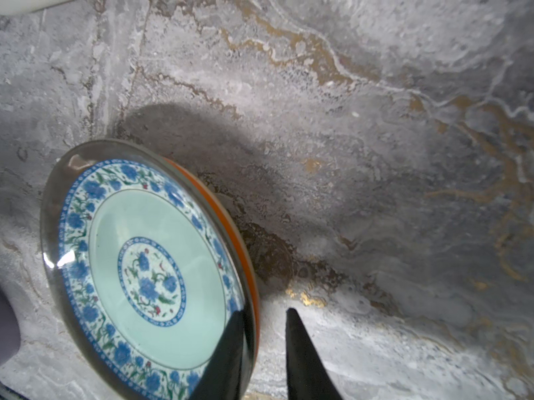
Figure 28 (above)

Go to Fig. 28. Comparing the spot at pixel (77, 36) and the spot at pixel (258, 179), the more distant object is the spot at pixel (77, 36).
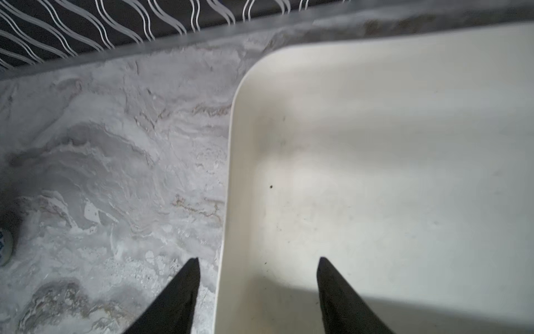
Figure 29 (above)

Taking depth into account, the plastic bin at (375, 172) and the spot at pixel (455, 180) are 6.8 centimeters apart.
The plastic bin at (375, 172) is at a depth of 19.2 centimeters.
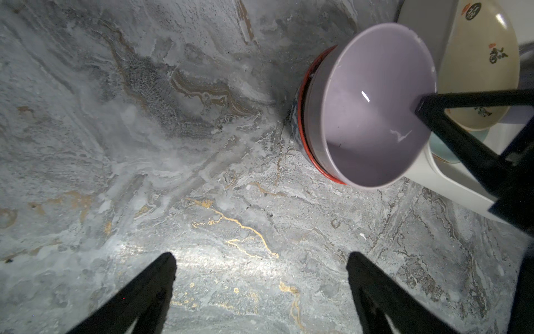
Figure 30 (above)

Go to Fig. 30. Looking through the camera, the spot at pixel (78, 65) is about 14.9 centimeters away.
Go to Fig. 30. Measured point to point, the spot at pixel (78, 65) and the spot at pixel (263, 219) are 20.6 centimeters apart.
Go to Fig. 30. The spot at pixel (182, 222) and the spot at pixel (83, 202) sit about 7.8 centimeters from each other.
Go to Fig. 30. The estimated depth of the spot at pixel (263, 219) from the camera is 20.5 centimeters.
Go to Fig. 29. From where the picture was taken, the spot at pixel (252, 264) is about 20.1 centimeters away.
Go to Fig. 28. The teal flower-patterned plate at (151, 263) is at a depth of 13.4 centimeters.
